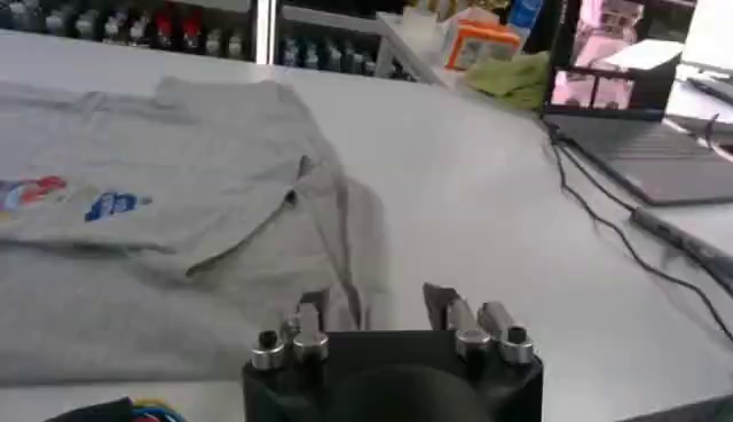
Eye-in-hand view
Seen from the camera, the surface at [592, 249] lies at a depth of 40.8 centimeters.
The z-distance from the camera to the surface at [55, 292] is 23.5 centimeters.
Of the surface at [406, 78] and the surface at [18, 85], the shallower in depth is the surface at [18, 85].
Measured point to point, the surface at [277, 196] and the surface at [18, 85] are 32.5 centimeters apart.
Seen from the camera, the surface at [320, 21] lies further off than the surface at [680, 302] by about 88.2 centimeters.
The camera's distance to the surface at [277, 196] comes out to 35.8 centimeters.
